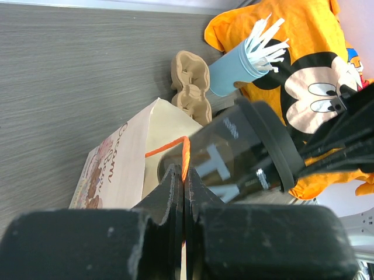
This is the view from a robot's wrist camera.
Out of the point at 127,79 and the point at 216,42, which is closer in?
the point at 127,79

camera to the point at 301,167 distance pls
Answer in centimetres. A rough figure will do. Don't use digits.
eighteen centimetres

Where along the depth axis is the point at 307,184, counting from the camera (centimetres)? A rough figure will do. Don't use digits.
seventy-six centimetres

